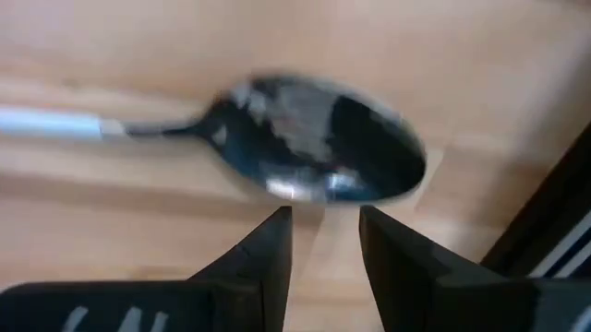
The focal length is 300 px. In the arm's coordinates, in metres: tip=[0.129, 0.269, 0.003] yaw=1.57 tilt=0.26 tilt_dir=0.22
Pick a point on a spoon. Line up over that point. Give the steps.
Spoon: pixel (323, 147)
Where the gripper would land: (327, 201)
Error right in the image ≈ -0.003 m
Error up in the image ≈ 0.029 m
Image right, in the arm's axes = (cos(yaw), sin(yaw)) = (cos(1.57), sin(1.57)) = (0.001, 1.000)
Image up, in the arm's axes = (-sin(yaw), cos(yaw)) = (-1.000, 0.001)
Move = error right * image right + error up * image up = -0.003 * (0.001, 1.000) + 0.029 * (-1.000, 0.001) = (-0.029, -0.003) m
Goal = tip + move = (0.129, 0.269) + (-0.029, -0.003) = (0.100, 0.266) m
Distance to move = sqrt((-0.029)^2 + (-0.003)^2) = 0.029 m
Lined up before moving (within 0.02 m)? 0.029 >= 0.02, so no
